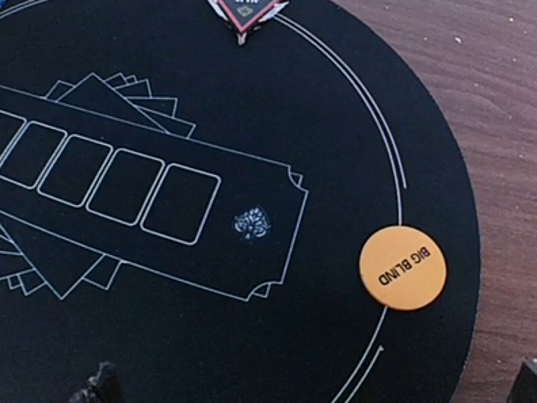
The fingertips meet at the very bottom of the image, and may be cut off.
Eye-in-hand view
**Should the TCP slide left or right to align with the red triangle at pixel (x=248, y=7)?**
Looks like left.

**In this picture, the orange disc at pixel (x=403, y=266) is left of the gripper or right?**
Easy: right.

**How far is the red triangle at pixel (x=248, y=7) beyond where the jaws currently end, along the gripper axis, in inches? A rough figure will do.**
12 inches.

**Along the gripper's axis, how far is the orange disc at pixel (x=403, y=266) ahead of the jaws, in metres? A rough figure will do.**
Around 0.13 metres forward.

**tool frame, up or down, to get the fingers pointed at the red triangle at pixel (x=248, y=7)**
Go up.

